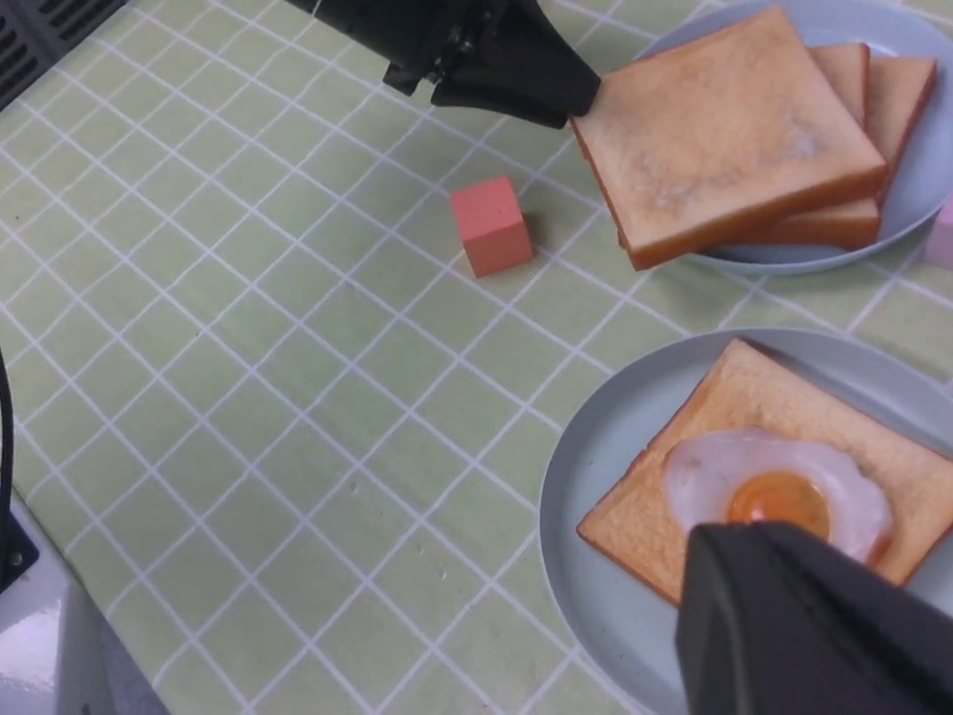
In reality, the top slice at [729, 147] is 12 cm wide.
From the viewpoint of this photo, the top slice at [729, 147] is 44 cm away.
